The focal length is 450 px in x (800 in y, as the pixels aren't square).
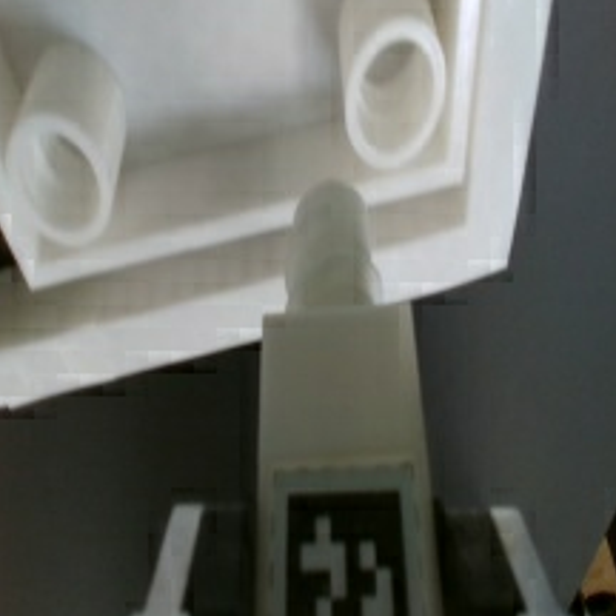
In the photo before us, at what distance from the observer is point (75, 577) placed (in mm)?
340

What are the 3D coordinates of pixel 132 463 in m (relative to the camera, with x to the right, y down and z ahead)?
(-0.108, 0.054, 0.281)

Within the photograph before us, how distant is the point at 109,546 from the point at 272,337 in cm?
28.5

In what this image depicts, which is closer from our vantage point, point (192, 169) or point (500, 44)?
point (500, 44)

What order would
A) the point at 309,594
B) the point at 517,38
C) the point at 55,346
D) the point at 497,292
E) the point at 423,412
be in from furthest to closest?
the point at 423,412 → the point at 497,292 → the point at 55,346 → the point at 517,38 → the point at 309,594

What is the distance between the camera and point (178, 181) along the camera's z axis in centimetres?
17.9

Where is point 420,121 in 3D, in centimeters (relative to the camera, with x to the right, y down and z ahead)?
(4.0, -3.7, 15.8)

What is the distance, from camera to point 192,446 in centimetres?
27.9

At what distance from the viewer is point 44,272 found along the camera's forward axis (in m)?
0.17

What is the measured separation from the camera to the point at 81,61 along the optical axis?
0.16m

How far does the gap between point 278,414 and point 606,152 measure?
7.67 inches

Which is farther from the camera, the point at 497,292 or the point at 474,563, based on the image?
the point at 497,292

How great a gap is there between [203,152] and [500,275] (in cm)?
15.4

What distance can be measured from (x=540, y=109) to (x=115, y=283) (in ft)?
0.61

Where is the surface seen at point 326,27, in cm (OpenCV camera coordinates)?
(0.7, -5.8, 16.5)

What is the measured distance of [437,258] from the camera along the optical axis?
187 millimetres

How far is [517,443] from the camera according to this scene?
1.014 feet

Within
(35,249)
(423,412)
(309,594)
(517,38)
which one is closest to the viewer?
(309,594)

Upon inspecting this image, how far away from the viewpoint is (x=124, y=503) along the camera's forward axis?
11.84 inches

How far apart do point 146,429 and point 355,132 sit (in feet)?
0.57

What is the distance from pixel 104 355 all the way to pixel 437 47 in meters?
0.15

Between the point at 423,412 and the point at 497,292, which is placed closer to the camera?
the point at 497,292

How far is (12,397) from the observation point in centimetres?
20.4
